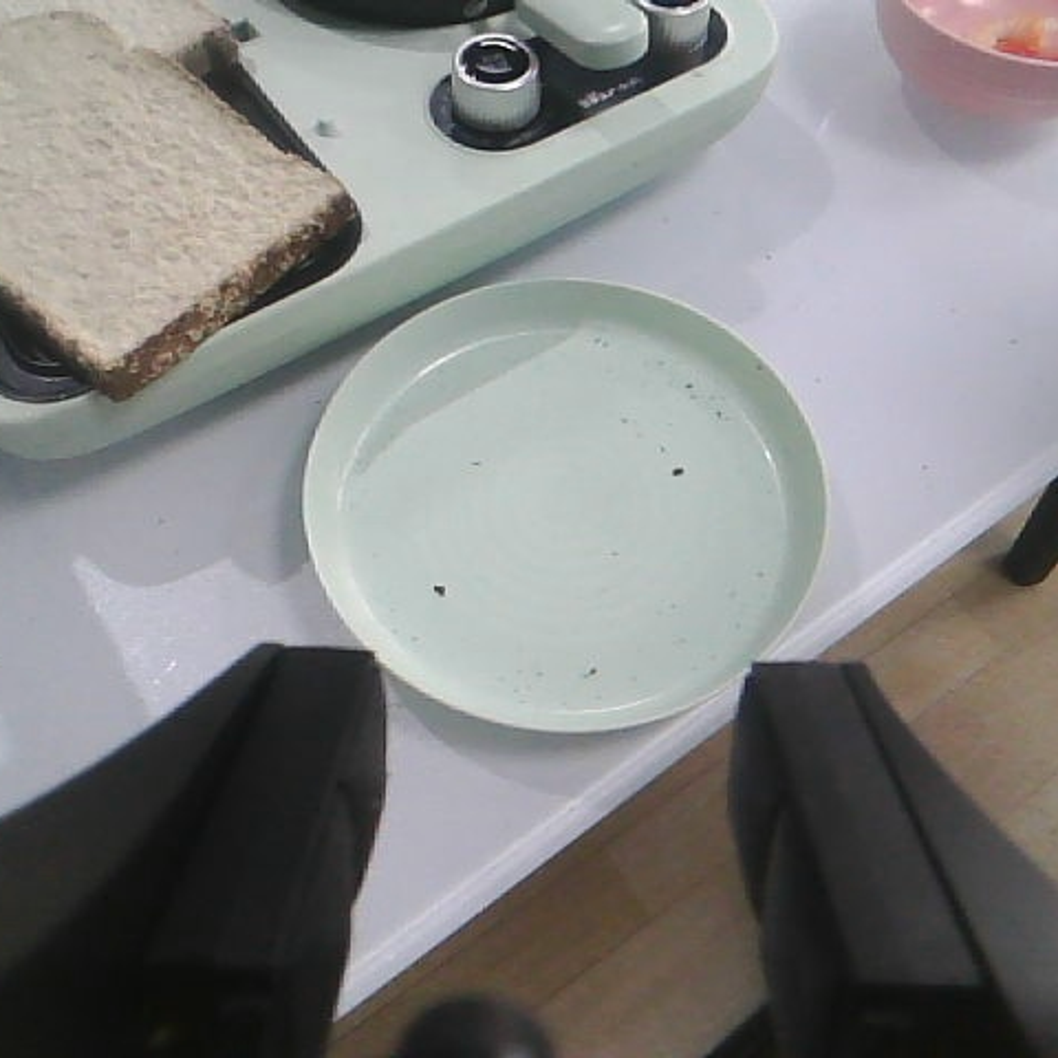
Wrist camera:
Query: Judging by the image, how wide do you think the green plate at 563,501 is?
Result: 0.184 m
Query: Guess how far the green plate at 563,501 is from the lens.
Result: 0.396 m
